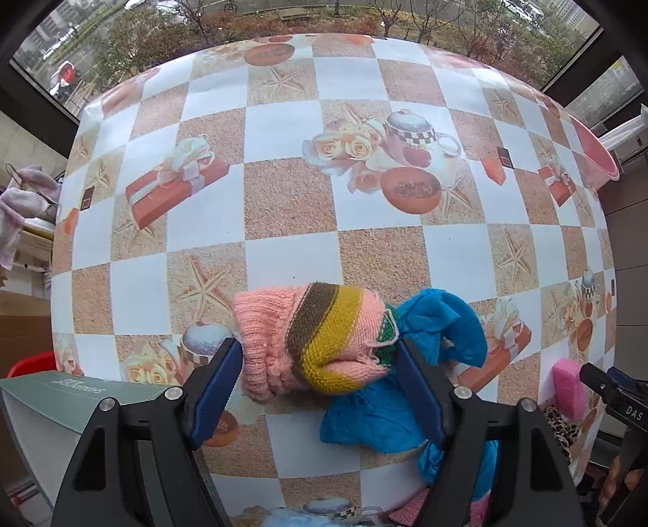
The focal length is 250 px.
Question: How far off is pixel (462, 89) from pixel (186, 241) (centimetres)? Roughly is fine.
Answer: 32cm

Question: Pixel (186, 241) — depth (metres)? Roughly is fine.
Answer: 0.17m

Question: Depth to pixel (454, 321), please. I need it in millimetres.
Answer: 130mm

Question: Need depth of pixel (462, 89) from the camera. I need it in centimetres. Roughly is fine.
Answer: 20cm

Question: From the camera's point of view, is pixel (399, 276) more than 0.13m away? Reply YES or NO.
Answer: YES

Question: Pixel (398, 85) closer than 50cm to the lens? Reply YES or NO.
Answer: YES

